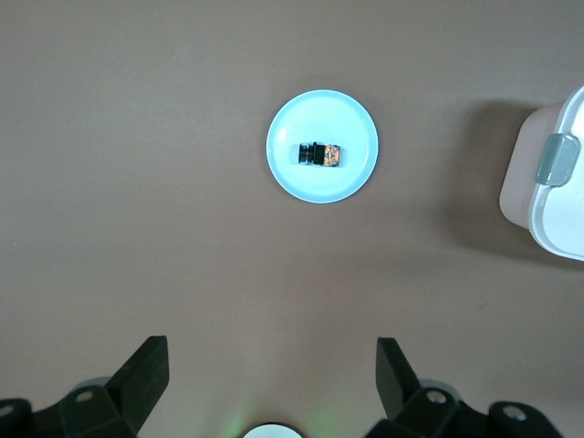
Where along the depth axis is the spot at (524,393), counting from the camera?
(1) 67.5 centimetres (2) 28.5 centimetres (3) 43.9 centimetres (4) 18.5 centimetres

(1) 67.5 centimetres

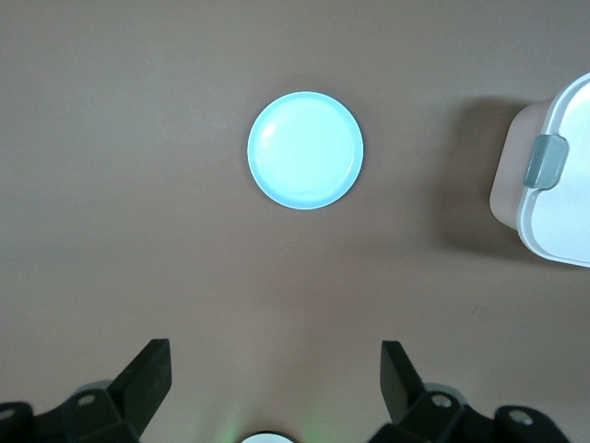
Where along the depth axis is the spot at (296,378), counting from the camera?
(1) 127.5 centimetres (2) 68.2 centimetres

(2) 68.2 centimetres

